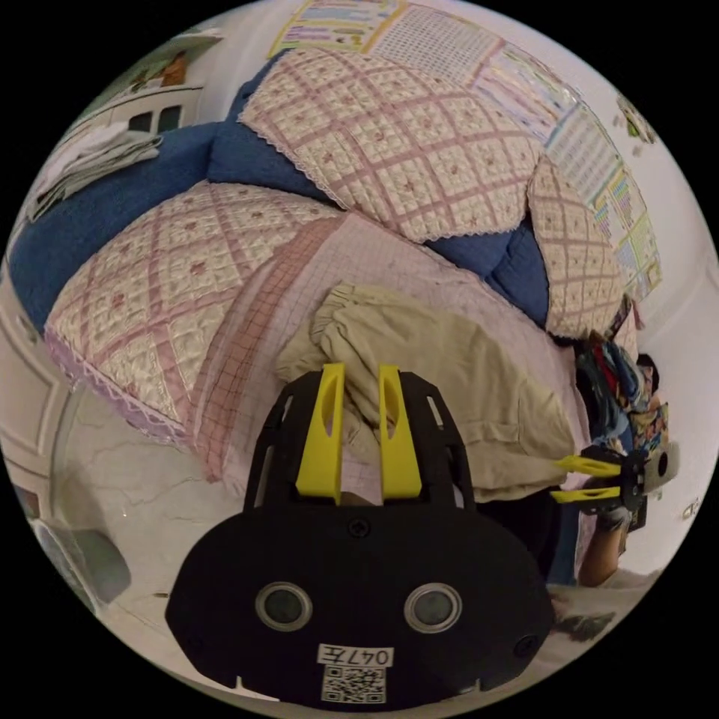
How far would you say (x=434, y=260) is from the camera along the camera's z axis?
2.546ft

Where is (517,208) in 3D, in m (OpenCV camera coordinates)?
(0.724, -0.738, 0.657)

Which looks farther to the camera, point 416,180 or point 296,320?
point 416,180

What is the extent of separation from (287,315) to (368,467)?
1.033 feet

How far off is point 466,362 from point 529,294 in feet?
2.873

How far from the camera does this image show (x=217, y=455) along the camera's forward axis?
271mm

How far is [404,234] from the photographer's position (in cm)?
73.6

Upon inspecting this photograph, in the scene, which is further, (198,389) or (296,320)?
(296,320)

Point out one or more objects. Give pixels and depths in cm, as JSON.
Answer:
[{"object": "pink checked sheet", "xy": [314, 262], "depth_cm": 48.4}, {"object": "beige pants", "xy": [464, 367], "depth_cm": 47.5}]

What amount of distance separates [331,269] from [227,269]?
0.254 meters

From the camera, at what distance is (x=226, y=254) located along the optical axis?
417 mm

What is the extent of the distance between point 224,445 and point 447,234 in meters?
0.971

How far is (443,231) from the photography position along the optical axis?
0.713 metres

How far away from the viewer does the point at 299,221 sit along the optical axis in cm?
58.2

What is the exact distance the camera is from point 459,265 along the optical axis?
2.787 feet

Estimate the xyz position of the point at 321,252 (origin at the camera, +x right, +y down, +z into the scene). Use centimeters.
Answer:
(-11.1, -30.4, 51.3)

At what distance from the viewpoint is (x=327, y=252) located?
522mm

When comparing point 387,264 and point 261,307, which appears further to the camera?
point 387,264
